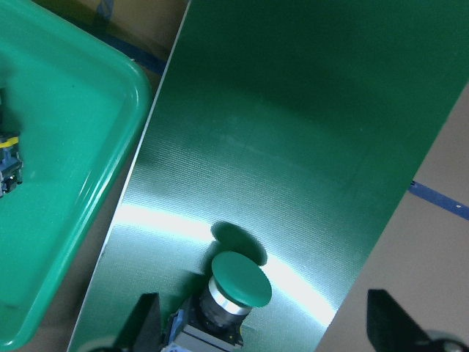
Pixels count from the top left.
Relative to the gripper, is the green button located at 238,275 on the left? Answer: yes
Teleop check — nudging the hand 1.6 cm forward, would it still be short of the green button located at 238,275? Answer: yes
